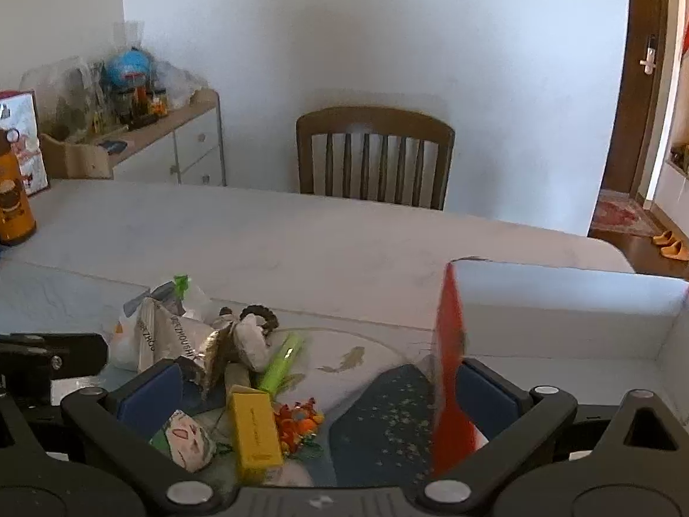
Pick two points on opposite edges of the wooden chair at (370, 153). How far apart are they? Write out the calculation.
Physical span ~ 44.6 cm
Edge pixels: (296, 144), (450, 163)
Span in the image = sqrt((450 - 296)**2 + (163 - 144)**2) = 155 px
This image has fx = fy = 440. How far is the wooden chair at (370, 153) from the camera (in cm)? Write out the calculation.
Depth = focal length * physical span / span in the image = 440 * 44.6 / 155 = 126.6 cm
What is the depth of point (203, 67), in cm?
131.8
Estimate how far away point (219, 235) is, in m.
0.639
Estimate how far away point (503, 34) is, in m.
1.082
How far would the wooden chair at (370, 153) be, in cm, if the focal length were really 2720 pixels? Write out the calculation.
Depth = focal length * physical span / span in the image = 2720 * 44.6 / 155 = 782.7 cm
